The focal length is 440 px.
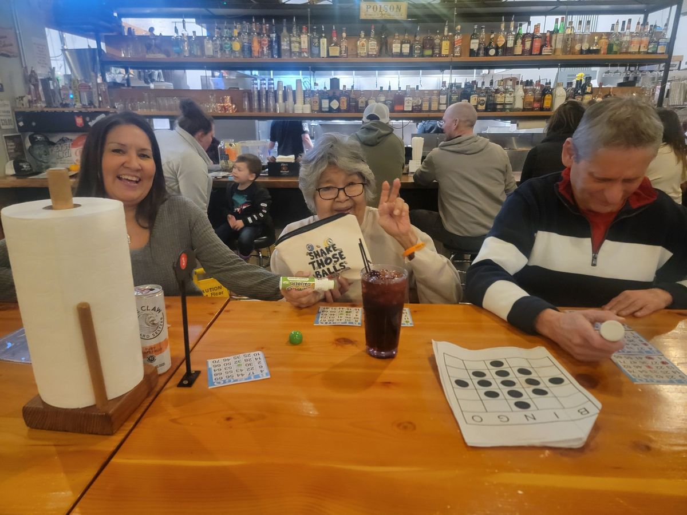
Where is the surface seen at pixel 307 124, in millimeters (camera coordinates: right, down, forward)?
(-523, -1916, 6309)

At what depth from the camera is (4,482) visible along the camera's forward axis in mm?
673

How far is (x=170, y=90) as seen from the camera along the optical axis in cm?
491

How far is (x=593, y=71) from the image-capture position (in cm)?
546

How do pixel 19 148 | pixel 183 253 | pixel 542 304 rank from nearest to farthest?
pixel 183 253, pixel 542 304, pixel 19 148

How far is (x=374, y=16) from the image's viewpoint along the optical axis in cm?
453

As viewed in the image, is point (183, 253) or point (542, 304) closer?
point (183, 253)

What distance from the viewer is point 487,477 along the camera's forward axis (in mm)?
674

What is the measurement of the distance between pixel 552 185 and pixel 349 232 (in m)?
0.71

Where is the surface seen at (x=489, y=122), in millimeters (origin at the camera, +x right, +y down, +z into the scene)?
(2247, -2088, 6758)

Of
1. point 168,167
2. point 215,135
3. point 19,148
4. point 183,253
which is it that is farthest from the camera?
point 215,135

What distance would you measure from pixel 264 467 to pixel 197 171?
304 centimetres

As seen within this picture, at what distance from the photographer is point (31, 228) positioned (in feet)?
2.16

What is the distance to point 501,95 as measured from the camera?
4.63 m

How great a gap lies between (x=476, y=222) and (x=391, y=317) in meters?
2.50

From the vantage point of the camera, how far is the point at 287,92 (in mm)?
4812

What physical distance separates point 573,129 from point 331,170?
89.3 inches

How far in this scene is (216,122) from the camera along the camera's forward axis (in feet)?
19.6

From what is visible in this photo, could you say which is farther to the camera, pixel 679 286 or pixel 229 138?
pixel 229 138

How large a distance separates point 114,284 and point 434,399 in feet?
2.05

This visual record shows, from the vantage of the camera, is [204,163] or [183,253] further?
[204,163]

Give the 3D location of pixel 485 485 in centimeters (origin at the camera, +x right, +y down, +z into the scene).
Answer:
(21, 34, 66)

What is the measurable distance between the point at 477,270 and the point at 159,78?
559cm
